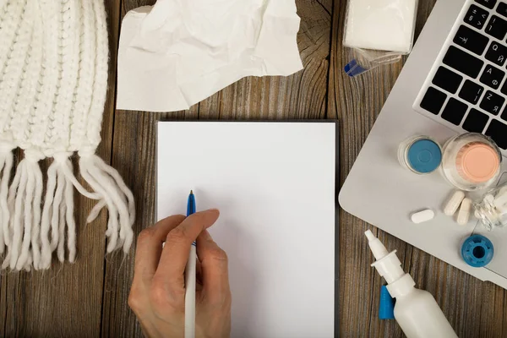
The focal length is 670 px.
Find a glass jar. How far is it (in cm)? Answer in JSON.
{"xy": [471, 161], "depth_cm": 49.6}
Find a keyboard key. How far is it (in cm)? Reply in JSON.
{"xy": [463, 62], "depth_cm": 54.0}
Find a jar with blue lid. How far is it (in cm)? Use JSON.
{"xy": [420, 155], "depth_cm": 51.5}
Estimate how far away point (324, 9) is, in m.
0.57
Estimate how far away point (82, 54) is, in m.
0.57
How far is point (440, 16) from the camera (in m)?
0.55
